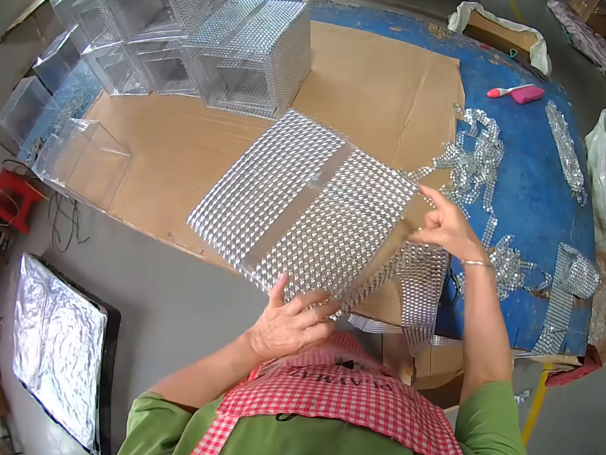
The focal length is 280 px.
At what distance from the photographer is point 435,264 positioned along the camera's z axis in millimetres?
426

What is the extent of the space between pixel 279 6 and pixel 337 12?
50.5 centimetres

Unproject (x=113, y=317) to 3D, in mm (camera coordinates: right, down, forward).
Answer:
(-1011, 471, 1187)

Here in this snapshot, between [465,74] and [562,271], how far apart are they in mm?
755

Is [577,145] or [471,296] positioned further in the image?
[577,145]

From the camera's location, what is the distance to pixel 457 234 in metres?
0.348

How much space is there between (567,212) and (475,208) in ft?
1.284

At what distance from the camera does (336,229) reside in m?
0.391

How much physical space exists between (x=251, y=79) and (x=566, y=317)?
1202 millimetres

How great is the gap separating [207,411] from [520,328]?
70.6 centimetres

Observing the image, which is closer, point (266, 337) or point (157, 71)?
point (266, 337)

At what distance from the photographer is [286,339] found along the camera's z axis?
32.8 centimetres

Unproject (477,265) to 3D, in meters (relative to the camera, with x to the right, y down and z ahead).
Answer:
(0.243, 0.055, 0.340)

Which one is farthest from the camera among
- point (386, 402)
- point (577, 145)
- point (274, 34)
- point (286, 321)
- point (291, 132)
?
point (577, 145)

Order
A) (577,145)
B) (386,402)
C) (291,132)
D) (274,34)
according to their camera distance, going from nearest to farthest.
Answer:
(386,402) → (291,132) → (274,34) → (577,145)

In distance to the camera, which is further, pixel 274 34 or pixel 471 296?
pixel 274 34

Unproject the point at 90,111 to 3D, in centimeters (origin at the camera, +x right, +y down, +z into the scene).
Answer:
(-87.0, -44.9, 82.5)

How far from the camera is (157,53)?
65.2 centimetres

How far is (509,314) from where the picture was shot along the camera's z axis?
54.3cm

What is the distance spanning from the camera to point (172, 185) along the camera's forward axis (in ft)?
2.308

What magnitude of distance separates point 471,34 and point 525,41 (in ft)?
1.272

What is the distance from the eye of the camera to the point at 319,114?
751 mm

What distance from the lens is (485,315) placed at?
1.043ft
